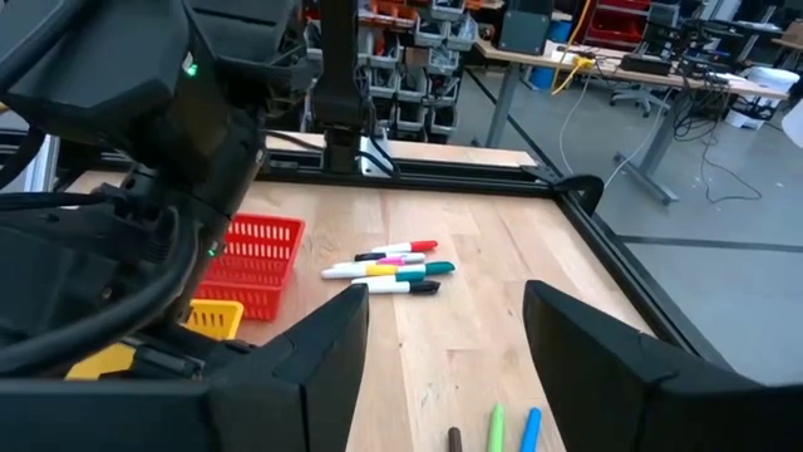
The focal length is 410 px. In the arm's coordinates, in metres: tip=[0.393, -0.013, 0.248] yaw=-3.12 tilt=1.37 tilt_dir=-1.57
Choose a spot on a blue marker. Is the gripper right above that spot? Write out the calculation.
Blue marker: at (533, 419)
Going straight down, the gripper lands: below the image
Offset right in the image ≈ 0.126 m
Offset up in the image ≈ 0.124 m
Image right, in the arm's axes = (cos(yaw), sin(yaw)) = (cos(-3.12), sin(-3.12)) = (-1.000, -0.022)
Image up, in the arm's axes = (-sin(yaw), cos(yaw)) = (0.022, -1.000)
Move = offset right × image right + offset up × image up = 0.126 × (-1.000, -0.022) + 0.124 × (0.022, -1.000) = (-0.123, -0.127) m
Target = tip + move = (0.393, -0.013) + (-0.123, -0.127) = (0.270, -0.140) m
Distance to move = √((-0.123)² + (-0.127)²) = 0.177 m
Lined up (within 0.02 m)? 0.177 ≥ 0.02, so no
